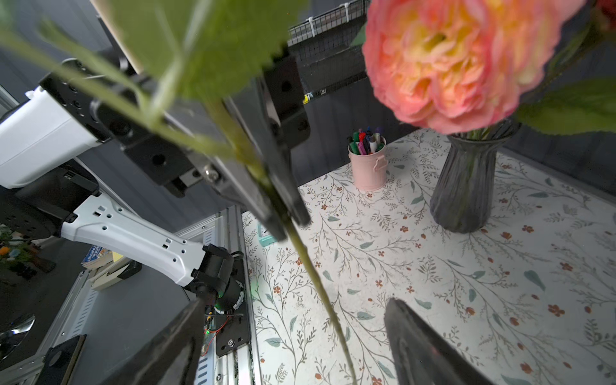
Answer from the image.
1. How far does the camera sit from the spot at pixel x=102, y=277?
64 cm
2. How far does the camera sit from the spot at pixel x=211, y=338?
44 cm
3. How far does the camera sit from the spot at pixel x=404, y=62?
9 cm
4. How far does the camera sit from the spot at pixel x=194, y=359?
9 cm
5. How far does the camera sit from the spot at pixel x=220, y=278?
40 cm
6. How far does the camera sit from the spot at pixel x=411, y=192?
55 cm
